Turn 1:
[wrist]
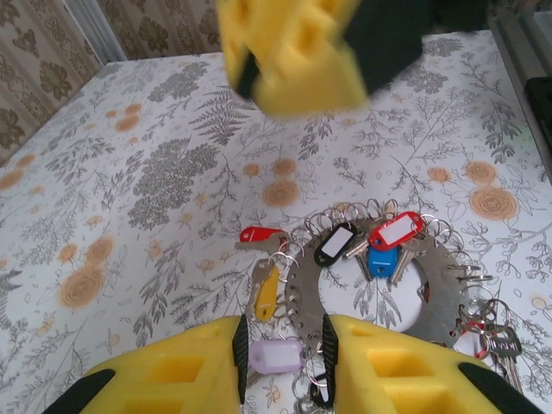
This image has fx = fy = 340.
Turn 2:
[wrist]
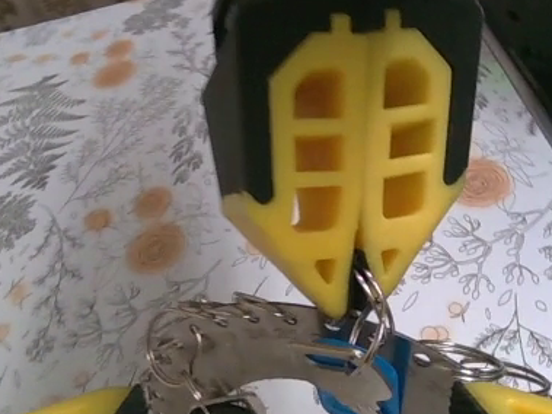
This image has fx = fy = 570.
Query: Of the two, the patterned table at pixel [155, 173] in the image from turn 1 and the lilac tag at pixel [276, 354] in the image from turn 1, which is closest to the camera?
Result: the lilac tag
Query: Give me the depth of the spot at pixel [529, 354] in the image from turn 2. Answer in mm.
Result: 266 mm
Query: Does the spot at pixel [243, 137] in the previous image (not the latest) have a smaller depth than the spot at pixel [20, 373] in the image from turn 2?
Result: no
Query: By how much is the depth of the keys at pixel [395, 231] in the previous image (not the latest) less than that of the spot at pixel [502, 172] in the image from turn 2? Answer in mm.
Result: 53 mm
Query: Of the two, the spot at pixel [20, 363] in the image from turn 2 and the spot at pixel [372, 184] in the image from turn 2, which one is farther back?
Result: the spot at pixel [20, 363] in the image from turn 2
